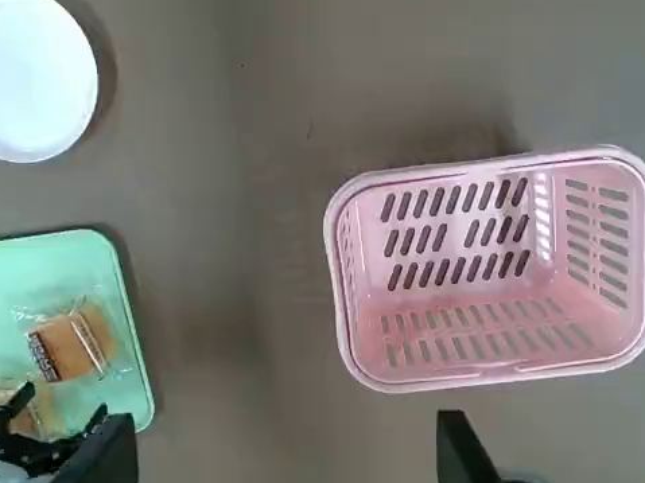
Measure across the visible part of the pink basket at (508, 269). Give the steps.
Real size ≈ 19.5 cm
Edges: (486, 161), (509, 381)
Apparent size = √((509 - 486)² + (381 - 161)²) = 221 px
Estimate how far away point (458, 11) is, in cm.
53.2
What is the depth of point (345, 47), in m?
0.546
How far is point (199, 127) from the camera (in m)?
0.572
